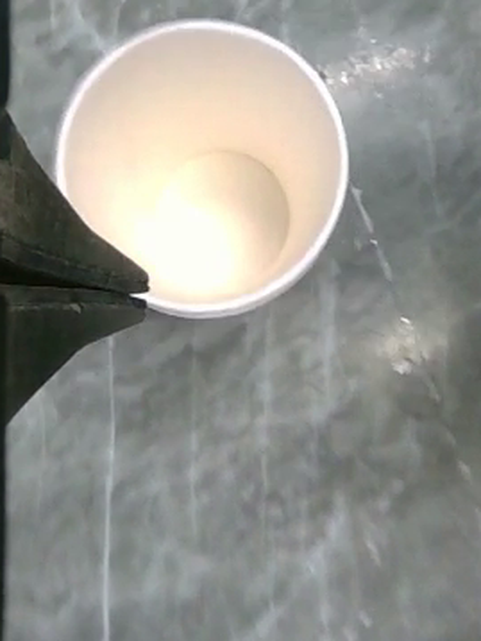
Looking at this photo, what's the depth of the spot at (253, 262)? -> 12.8 inches
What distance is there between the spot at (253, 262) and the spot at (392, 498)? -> 5.1 inches
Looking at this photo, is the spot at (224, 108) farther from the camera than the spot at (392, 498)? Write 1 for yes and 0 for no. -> 0
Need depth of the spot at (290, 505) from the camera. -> 13.3 inches
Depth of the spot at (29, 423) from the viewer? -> 13.4 inches
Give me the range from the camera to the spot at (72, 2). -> 13.4 inches
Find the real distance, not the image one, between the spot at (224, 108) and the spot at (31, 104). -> 5.0 inches
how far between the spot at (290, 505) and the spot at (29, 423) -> 5.2 inches
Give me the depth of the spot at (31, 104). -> 13.4 inches
